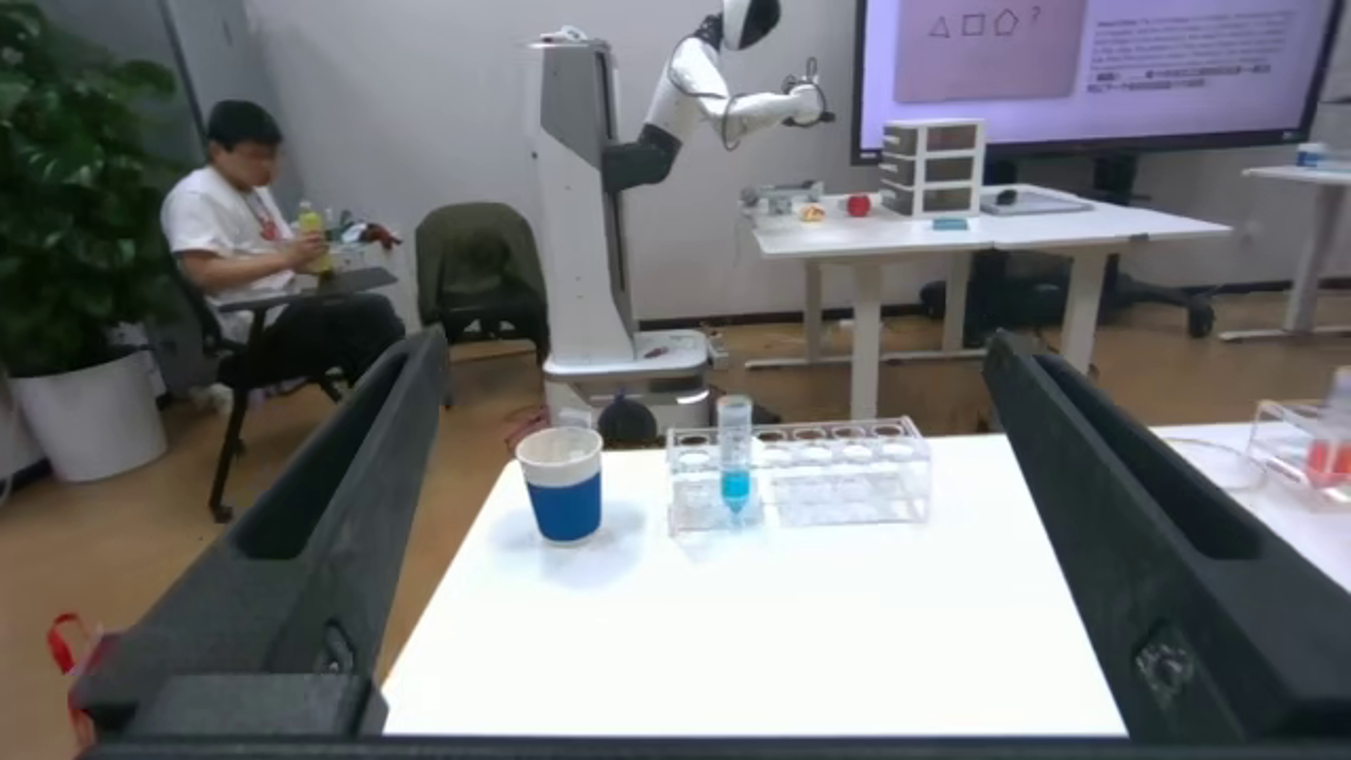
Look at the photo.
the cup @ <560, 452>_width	6.3 centimetres
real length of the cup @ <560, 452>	10.2 centimetres
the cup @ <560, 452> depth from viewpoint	62.6 centimetres
